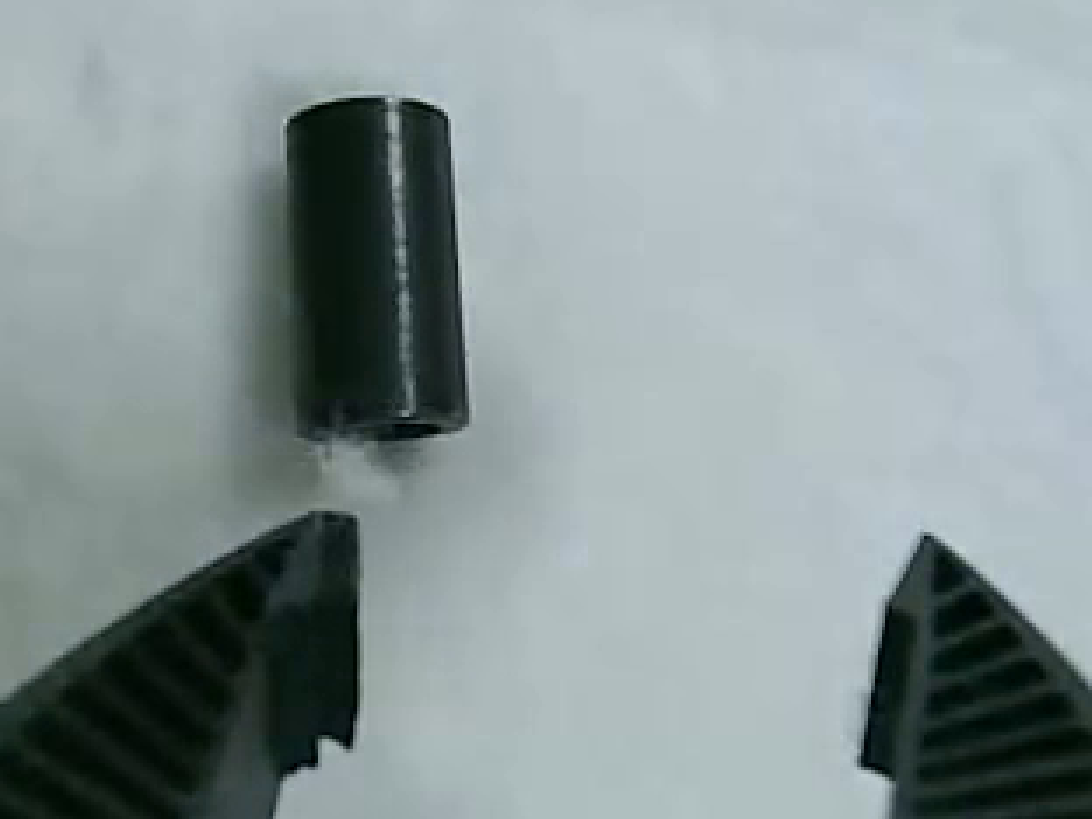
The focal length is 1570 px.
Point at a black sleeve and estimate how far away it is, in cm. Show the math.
Pixel: (372, 274)
Edges: (368, 96), (384, 438)
Size in pixels = sqrt((384 - 368)**2 + (438 - 96)**2) = 342 px
True size ~ 3.5 cm
Distance = focal length * true size / size in pixels = 1570 * 3.5 / 342 = 16.1 cm
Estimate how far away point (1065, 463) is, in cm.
17.6
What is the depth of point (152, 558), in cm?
16.8
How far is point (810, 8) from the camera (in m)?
0.184
